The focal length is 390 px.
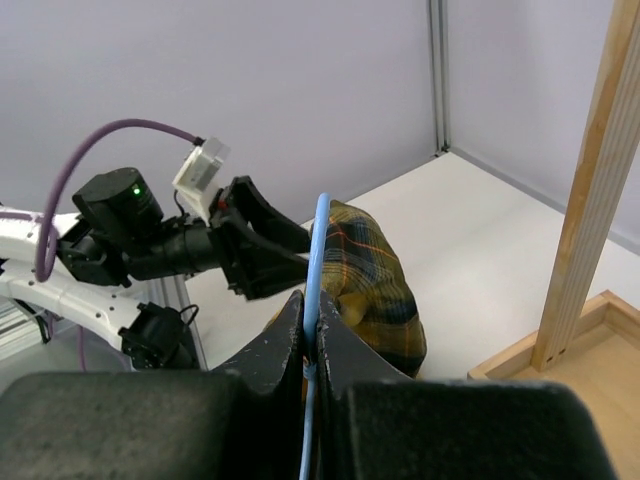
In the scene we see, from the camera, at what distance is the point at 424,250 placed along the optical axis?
747 mm

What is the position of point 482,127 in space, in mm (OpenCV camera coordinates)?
(366, -261, 877)

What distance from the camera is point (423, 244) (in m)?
0.759

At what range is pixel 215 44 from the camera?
0.690 meters

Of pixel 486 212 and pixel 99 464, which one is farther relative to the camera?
pixel 486 212

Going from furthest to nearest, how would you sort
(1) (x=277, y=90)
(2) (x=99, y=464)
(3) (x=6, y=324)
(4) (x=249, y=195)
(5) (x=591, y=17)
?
(3) (x=6, y=324)
(1) (x=277, y=90)
(5) (x=591, y=17)
(4) (x=249, y=195)
(2) (x=99, y=464)

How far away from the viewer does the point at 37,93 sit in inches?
24.45

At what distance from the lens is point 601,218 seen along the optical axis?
0.358 m

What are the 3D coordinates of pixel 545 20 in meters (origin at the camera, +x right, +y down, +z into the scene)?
(0.365, -0.361, 0.627)

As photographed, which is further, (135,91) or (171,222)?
(135,91)

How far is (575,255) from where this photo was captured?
14.85 inches

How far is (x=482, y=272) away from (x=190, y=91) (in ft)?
2.023

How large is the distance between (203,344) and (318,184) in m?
0.452

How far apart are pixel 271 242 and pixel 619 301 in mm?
477

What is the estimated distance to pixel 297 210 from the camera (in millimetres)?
959

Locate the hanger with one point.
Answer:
(318, 250)

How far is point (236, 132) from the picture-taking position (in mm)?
792

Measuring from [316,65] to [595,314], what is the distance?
2.128 feet
